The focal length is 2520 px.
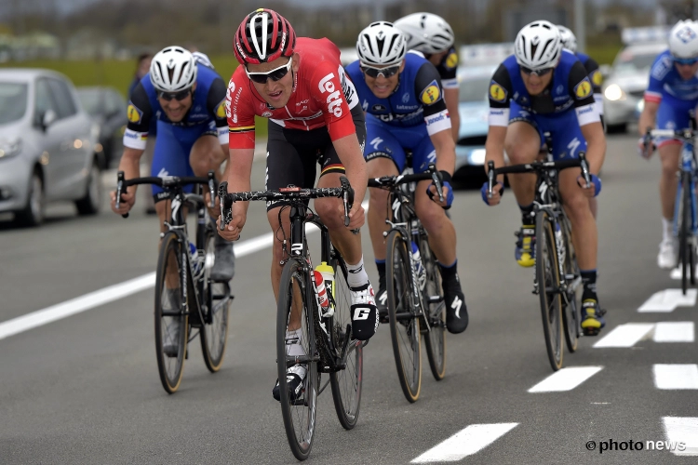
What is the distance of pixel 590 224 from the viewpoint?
17.0 m

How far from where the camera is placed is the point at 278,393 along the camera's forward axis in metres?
11.6

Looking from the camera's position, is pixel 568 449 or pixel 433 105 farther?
pixel 433 105

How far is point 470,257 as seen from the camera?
25.8 m

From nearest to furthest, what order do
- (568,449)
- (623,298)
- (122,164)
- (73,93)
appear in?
(568,449)
(122,164)
(623,298)
(73,93)

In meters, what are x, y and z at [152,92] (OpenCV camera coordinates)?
(-1.28, -0.91, 16.34)

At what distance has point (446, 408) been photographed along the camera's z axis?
528 inches

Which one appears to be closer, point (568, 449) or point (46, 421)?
point (568, 449)

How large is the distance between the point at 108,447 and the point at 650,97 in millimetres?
9851

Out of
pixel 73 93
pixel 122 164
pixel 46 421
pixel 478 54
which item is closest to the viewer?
pixel 46 421

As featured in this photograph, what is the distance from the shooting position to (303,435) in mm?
11539

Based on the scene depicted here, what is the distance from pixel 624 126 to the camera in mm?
63750

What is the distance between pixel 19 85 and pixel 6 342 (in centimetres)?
1570

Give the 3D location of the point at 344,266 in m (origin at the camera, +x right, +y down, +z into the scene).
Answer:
(-0.02, 0.17, 12.84)

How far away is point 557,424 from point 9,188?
788 inches

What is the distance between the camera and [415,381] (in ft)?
45.9

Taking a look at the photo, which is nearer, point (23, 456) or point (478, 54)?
point (23, 456)

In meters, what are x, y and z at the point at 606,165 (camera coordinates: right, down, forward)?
(4.71, -1.23, 46.09)

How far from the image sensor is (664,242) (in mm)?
22016

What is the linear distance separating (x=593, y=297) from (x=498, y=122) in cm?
131

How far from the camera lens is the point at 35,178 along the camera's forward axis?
32781 millimetres

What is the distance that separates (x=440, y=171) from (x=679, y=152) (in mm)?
7476

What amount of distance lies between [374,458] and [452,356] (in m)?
5.21
